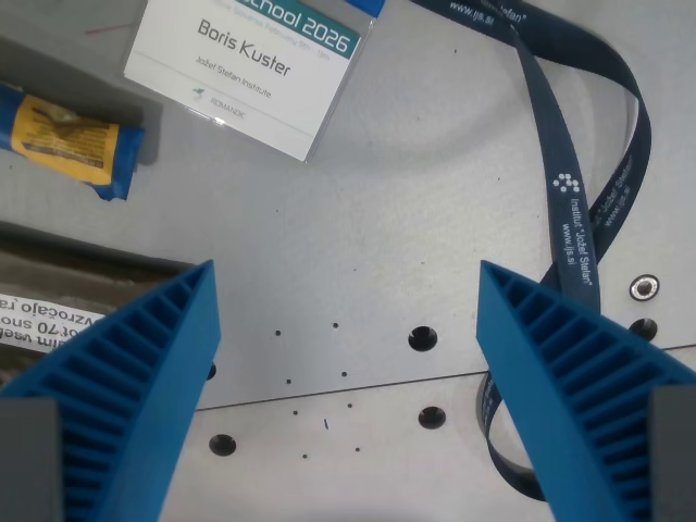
deeper object, the yellow printed label vs pixel (x=210, y=499)	pixel (x=210, y=499)
white name badge card (x, y)	(x=245, y=71)
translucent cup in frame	false
